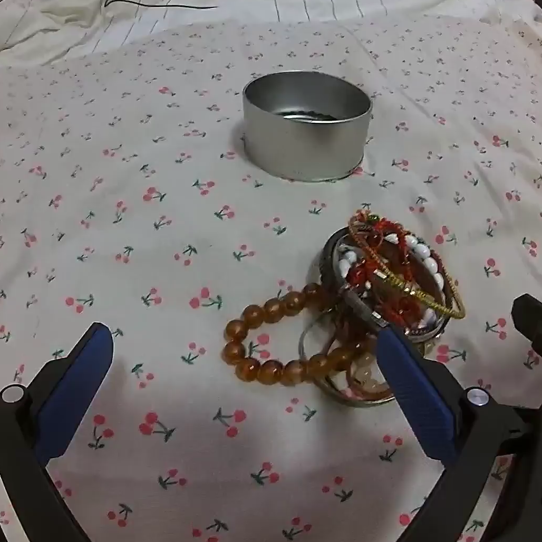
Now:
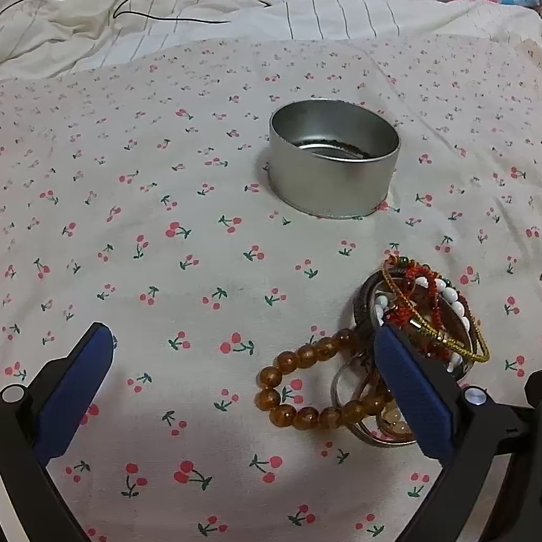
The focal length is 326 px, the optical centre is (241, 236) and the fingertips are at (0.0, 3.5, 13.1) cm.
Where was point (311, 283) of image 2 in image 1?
[279, 240]
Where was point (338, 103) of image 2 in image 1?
[313, 74]
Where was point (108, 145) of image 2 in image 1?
[94, 123]
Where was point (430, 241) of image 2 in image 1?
[404, 202]
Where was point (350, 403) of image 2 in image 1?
[315, 356]
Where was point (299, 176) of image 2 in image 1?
[273, 142]
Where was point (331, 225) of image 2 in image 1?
[303, 188]
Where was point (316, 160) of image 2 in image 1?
[286, 122]
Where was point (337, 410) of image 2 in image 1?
[302, 364]
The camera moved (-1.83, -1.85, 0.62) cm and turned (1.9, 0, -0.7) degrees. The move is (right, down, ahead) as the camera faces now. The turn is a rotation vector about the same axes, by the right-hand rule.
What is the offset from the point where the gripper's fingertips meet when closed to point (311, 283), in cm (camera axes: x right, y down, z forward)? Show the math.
Match in image 1: (279, 240)
Lens distortion: small
Without the rotation = (279, 240) rotated by (-1.9, 0, 0.7) degrees = (279, 251)
Shift in x = 279 - 311 = -32 px
Pixels from centre = 279 - 241 = 38 px
Depth = (focal length × move right - pixels from centre × move ahead) / shift = (326 × (-1.83) - 38 × 0.62) / (-32) = (-596.58 - 23.56) / (-32) = -620.14 / (-32) = 19.4 cm
Right of the camera ≈ 4.3 cm
Down from the camera ≈ 2.9 cm
Offset = (right, down, depth) - fingertips = (4.3, 2.9, 19.4) - (0.0, 3.5, 13.1) = (4.3, -0.6, 6.3) cm
Is that point where the fingertips would close? no
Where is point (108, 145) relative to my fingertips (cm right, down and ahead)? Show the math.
Match in image 1: (94, 123)
Lens distortion: too large to triangulate
Estimated depth ≈ 29.0 cm
Right of the camera ≈ -12.9 cm
Down from the camera ≈ -8.8 cm
Offset = (right, down, depth) - fingertips = (-12.9, -8.8, 29.0) - (0.0, 3.5, 13.1) = (-12.9, -12.3, 15.9) cm
Is that point where the fingertips would close? no
